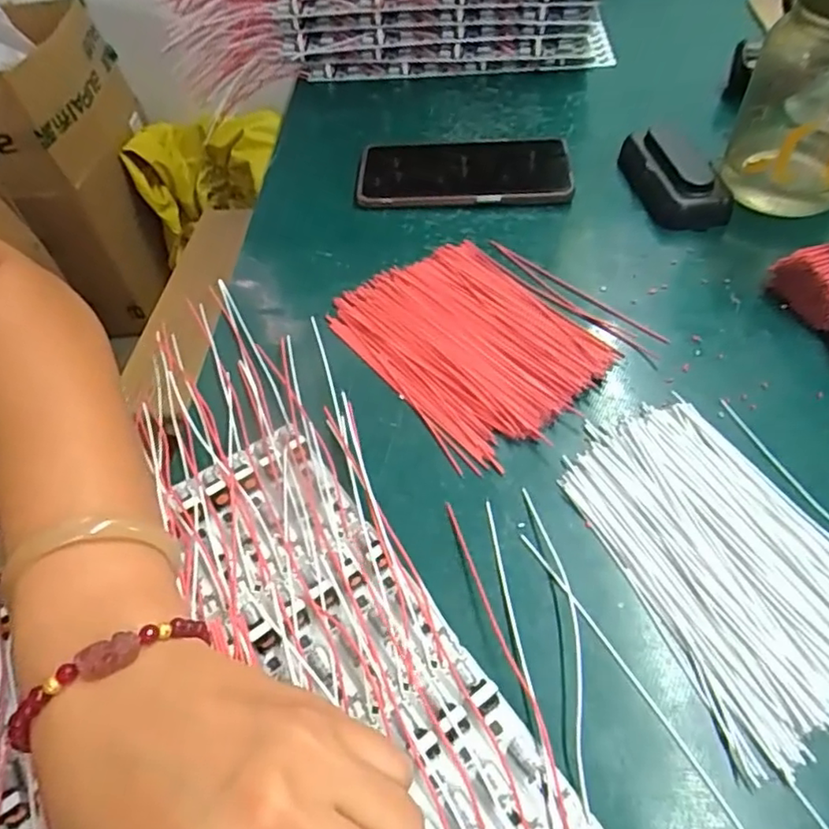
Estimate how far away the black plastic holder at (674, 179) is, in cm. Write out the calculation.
Opposite edges: (639, 131), (705, 231)
Physical size ≈ 8.9 cm
Size in the image = √((705 − 639)² + (231 − 131)²) = 120 px
Focal length ≈ 610 px
Distance from the camera = focal length × physical size / size in the image = 610 × 8.9 / 120 = 45.2 cm
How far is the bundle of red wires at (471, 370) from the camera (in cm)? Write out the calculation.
Opposite edges: (390, 269), (542, 436)
Physical size ≈ 13.8 cm
Size in the image = √((542 − 390)² + (436 − 269)²) = 226 px
Distance from the camera = focal length × physical size / size in the image = 610 × 13.8 / 226 = 37.2 cm
